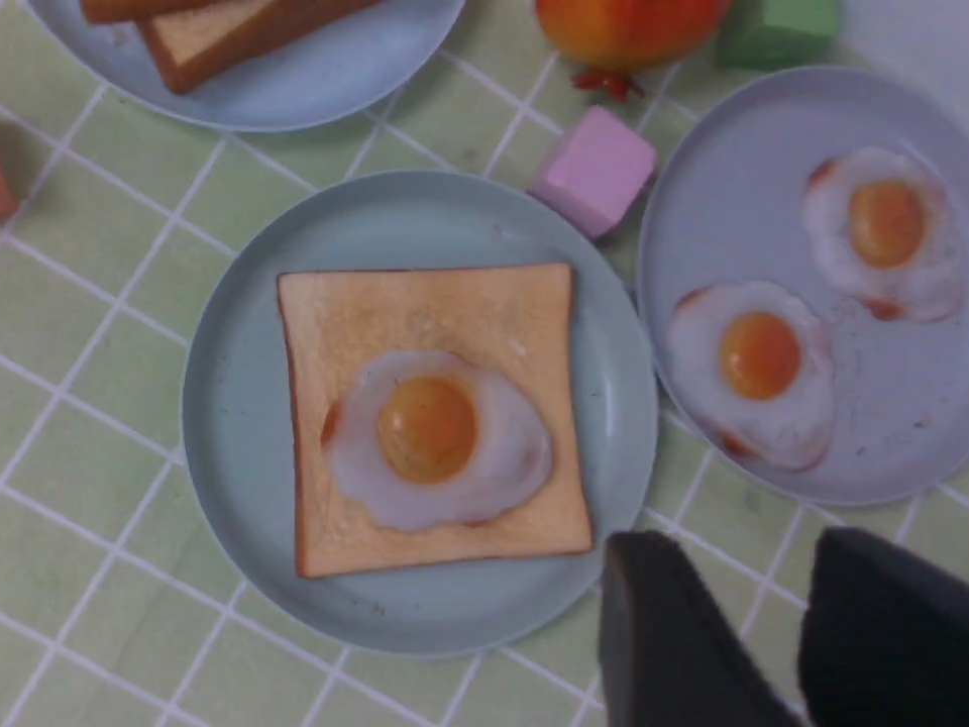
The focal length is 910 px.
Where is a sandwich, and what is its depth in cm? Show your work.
Pixel: (428, 349)
Edges: (425, 271), (444, 561)
Apparent span = √((444 − 425)² + (561 − 271)²) = 291 px
True span ≈ 10.9 cm
Depth = focal length × true span ÷ apparent span = 910 × 10.9 ÷ 291 = 34.1 cm
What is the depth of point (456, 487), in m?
0.34
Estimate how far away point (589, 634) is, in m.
0.09
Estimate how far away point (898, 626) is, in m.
0.10
